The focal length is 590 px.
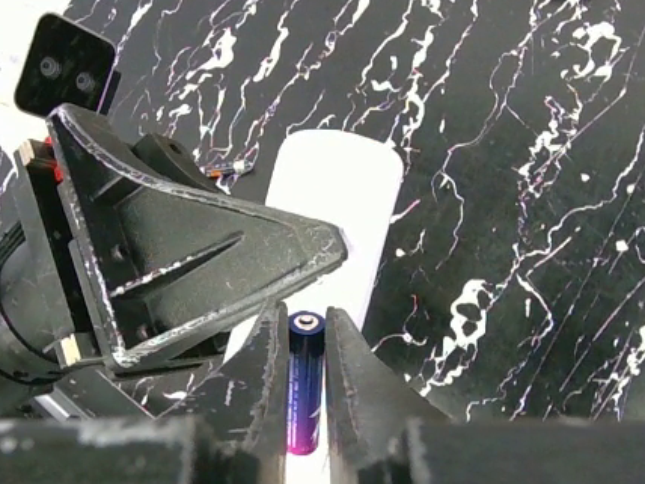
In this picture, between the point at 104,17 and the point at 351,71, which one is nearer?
the point at 351,71

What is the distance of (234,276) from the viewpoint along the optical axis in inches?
7.59

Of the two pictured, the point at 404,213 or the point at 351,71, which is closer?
the point at 404,213

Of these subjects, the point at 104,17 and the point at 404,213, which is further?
the point at 104,17

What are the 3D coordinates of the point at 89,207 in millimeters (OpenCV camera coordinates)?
(-82, -12, 207)

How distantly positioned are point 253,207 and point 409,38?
1.008 feet

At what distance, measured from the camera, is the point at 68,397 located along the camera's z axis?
1.615 ft

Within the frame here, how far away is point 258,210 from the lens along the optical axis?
7.52 inches

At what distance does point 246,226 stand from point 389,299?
222 mm

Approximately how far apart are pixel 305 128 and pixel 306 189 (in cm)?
27.8

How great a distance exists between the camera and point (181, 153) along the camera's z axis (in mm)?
266

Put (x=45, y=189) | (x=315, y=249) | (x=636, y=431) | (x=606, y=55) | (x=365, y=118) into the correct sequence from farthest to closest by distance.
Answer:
1. (x=365, y=118)
2. (x=606, y=55)
3. (x=45, y=189)
4. (x=315, y=249)
5. (x=636, y=431)

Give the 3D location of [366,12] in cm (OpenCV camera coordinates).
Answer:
(3.5, -18.3, 47.2)

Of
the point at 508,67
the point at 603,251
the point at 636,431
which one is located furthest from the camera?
the point at 508,67

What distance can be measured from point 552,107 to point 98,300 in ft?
1.040

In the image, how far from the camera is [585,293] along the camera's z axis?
1.145ft

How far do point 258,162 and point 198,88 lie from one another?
4.16 inches

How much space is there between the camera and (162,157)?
0.816 ft

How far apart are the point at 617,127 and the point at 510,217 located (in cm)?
8.6

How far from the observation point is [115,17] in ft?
1.973

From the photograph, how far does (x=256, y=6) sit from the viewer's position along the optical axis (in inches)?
20.62

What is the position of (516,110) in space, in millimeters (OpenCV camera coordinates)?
(131, -88, 398)

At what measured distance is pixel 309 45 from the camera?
48.7cm
